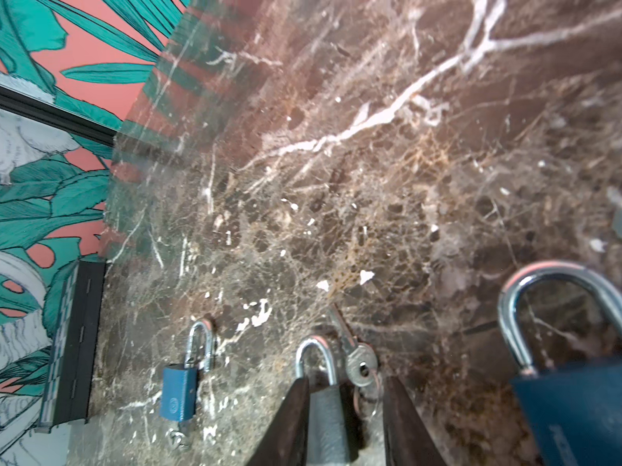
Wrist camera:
[request] To switch this shot from landscape to portrait, suppose you rotate it a quarter turn to the left, counterclockwise. Would the blue padlock at (179, 374) then sit below or above the small key at (360, 353)?
A. below
B. above
[reply] A
[request] If they were exactly equal in size, which would fill less of the frame: the blue padlock at (179, 374) or the dark padlock at (327, 426)?
A. the blue padlock
B. the dark padlock
[reply] A
[request] If the photo is rotated 90 degrees clockwise, which ends up farther right: the small key at (360, 353) or the dark padlock at (327, 426)?
A. the small key
B. the dark padlock
[reply] A
[request] Would you agree or disagree with calling it a mistake to say the blue padlock at (179, 374) is left of the gripper from the camera's view?
A. disagree
B. agree
[reply] A
